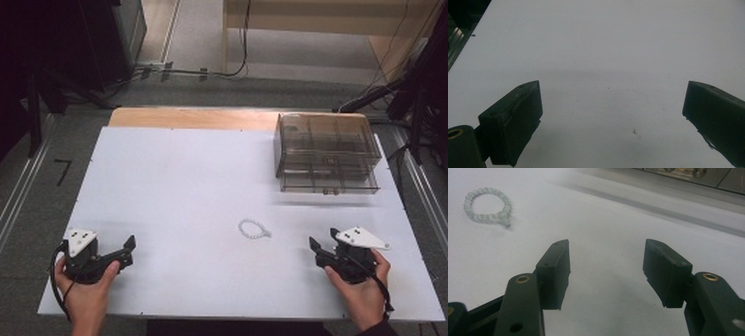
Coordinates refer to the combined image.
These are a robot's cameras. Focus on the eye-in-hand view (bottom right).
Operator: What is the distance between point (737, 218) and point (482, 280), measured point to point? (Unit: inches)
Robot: 10.4 inches
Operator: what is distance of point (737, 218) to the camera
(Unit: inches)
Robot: 6.7 inches
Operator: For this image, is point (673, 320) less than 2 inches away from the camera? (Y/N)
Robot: N
